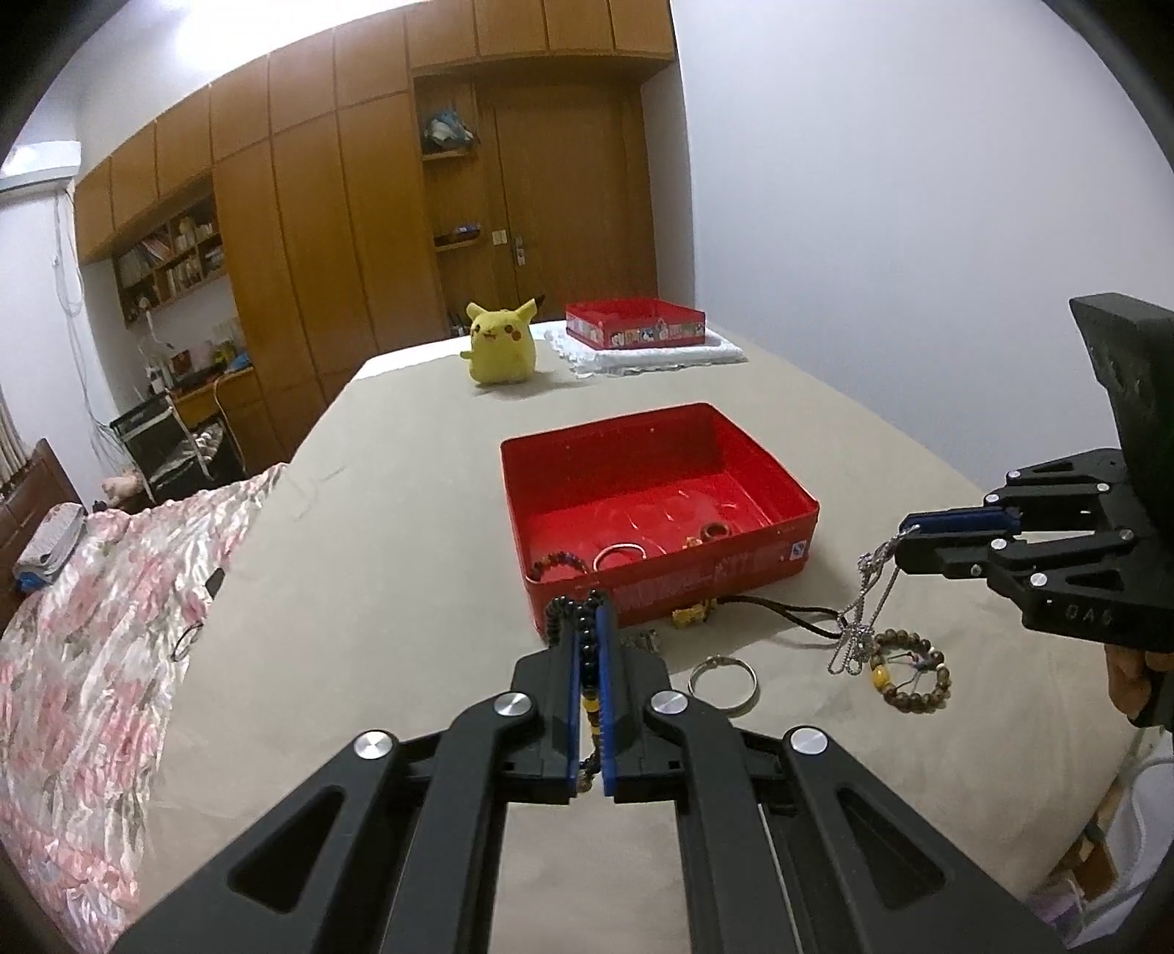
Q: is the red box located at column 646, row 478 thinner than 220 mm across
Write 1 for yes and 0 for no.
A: 0
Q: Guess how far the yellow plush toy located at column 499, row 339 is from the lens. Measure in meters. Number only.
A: 0.747
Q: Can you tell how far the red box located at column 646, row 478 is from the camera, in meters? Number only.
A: 0.512
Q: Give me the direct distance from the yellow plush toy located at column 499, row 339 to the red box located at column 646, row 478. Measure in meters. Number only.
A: 0.414
